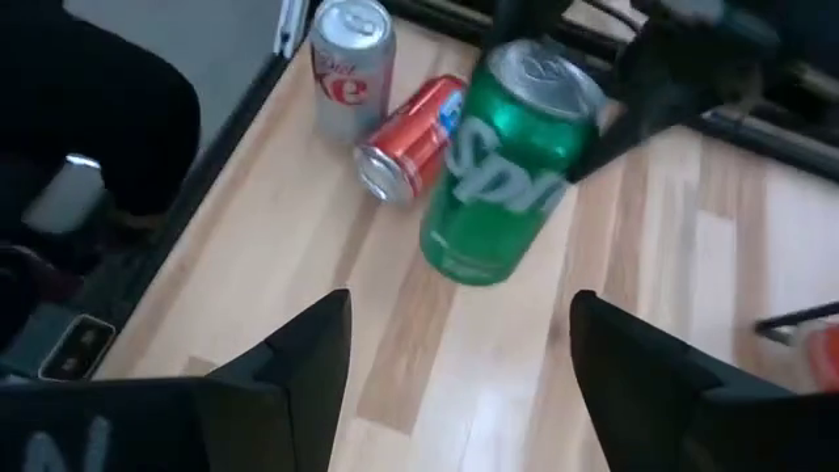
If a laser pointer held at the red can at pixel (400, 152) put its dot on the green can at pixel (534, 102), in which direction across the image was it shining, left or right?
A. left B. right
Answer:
B.
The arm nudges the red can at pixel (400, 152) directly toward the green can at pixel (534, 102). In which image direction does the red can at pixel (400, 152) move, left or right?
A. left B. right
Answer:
B.
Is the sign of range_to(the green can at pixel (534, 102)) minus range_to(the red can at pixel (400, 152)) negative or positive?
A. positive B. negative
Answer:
B.
